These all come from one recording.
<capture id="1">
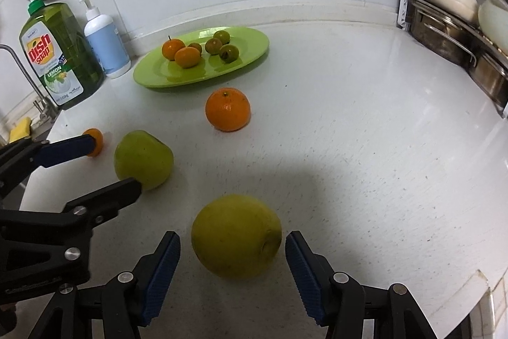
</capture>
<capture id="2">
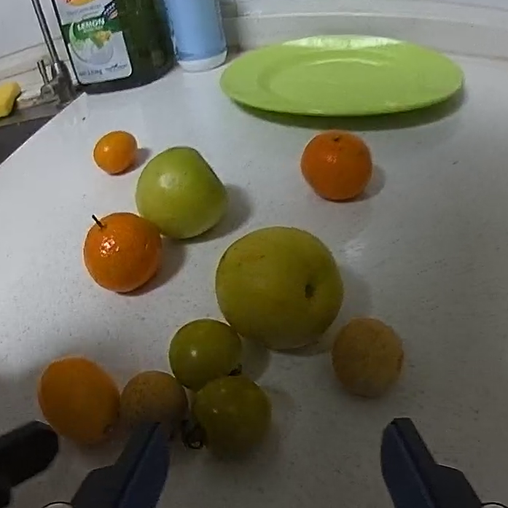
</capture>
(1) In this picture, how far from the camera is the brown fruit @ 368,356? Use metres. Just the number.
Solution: 0.160
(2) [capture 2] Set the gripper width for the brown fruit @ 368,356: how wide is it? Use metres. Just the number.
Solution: 0.028
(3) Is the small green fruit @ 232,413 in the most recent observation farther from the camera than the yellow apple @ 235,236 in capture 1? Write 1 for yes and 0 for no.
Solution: 1
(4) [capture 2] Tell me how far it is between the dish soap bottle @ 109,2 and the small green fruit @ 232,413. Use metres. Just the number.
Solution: 0.450
